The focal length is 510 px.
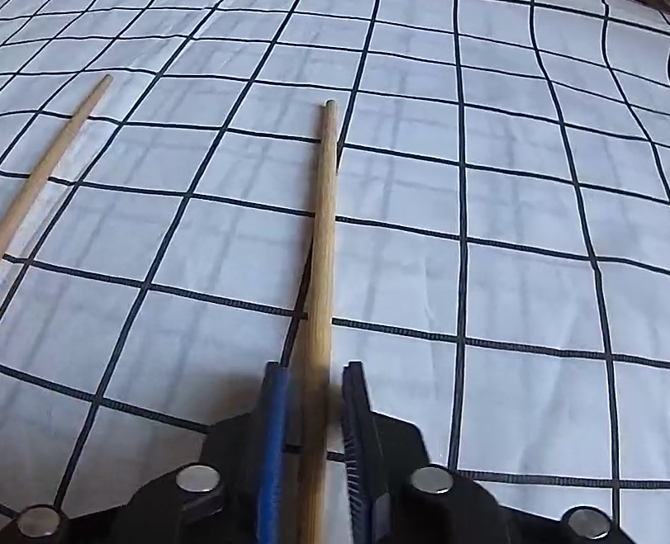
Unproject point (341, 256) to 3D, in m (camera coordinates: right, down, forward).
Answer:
(0.002, -0.005, 0.157)

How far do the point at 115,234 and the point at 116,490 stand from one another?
0.282 ft

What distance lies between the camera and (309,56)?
23.3 centimetres

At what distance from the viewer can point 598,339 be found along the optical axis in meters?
0.140

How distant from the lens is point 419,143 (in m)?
0.194

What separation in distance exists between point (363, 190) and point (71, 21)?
0.240m

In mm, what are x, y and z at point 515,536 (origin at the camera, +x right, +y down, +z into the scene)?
(29, 42, 70)

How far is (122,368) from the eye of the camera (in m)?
0.130

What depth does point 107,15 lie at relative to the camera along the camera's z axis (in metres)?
0.268

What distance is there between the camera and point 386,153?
189mm

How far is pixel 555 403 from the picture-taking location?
0.421 ft

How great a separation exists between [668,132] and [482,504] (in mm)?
231

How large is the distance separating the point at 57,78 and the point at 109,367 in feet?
0.577

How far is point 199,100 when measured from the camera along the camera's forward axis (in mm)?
208

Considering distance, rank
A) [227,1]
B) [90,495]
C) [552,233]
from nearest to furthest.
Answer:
1. [90,495]
2. [552,233]
3. [227,1]

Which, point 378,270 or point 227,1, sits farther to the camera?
point 227,1

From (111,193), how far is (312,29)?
14.8cm

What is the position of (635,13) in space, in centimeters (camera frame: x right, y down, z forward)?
(18.8, -15.8, 24.4)

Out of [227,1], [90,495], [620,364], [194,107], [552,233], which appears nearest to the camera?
[90,495]

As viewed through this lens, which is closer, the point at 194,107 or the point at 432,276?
the point at 432,276

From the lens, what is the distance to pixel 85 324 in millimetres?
138

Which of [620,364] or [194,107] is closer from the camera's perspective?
[620,364]

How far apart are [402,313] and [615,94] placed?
0.190m
